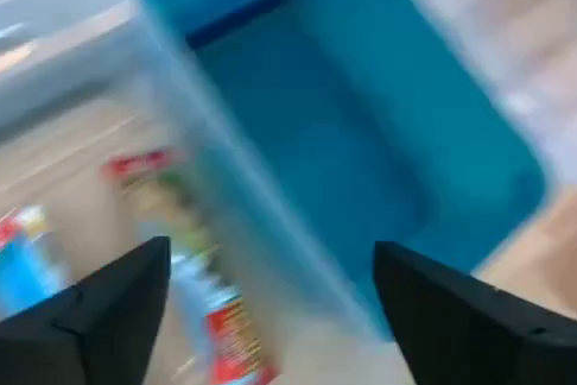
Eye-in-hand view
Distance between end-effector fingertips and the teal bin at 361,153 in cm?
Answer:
16
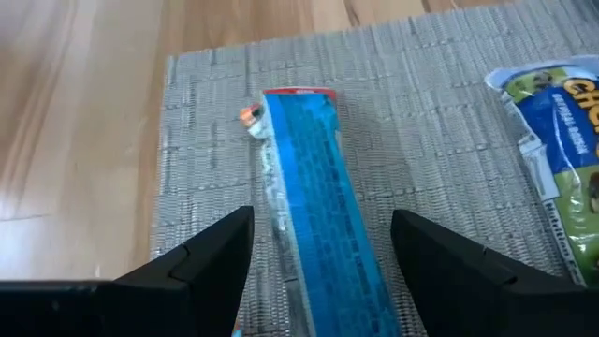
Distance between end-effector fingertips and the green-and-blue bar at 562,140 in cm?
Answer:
8
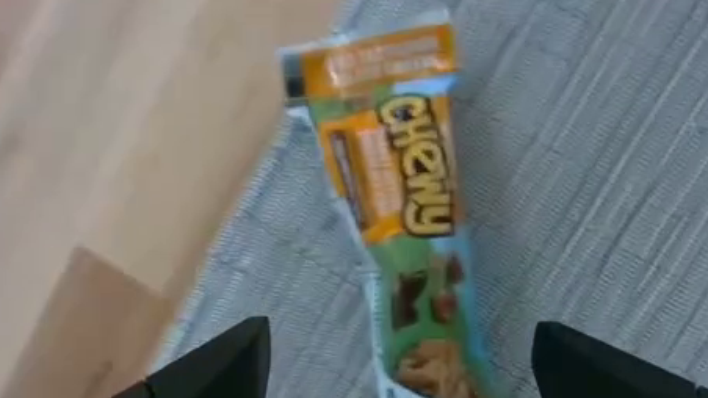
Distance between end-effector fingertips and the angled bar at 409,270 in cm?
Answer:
2
